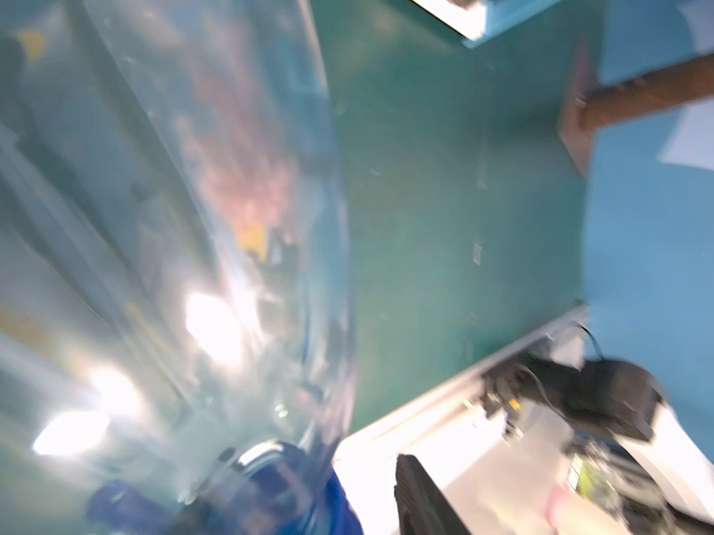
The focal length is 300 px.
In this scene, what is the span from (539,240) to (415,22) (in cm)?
33.9

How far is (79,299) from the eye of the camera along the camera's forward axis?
0.425ft

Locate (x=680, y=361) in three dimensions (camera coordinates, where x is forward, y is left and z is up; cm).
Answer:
(58.2, -56.5, -15.6)

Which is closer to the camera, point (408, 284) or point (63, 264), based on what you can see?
point (63, 264)

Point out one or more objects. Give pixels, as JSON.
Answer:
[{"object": "clear bottle", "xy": [213, 329]}]

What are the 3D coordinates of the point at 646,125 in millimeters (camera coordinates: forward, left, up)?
(539, -449, 207)

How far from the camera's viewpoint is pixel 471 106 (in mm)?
329

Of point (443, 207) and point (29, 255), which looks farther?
point (443, 207)

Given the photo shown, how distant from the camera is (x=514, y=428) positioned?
1.576 feet

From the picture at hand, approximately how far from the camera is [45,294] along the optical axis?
0.122 m

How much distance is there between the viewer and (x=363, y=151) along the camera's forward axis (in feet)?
0.801

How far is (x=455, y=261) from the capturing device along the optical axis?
34.2cm

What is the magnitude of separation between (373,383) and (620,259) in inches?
22.20

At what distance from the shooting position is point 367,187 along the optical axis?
250 mm

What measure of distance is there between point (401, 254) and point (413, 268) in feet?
0.071

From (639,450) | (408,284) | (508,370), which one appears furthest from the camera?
(508,370)

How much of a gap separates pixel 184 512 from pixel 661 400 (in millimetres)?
473

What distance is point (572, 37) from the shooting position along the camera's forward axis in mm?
462
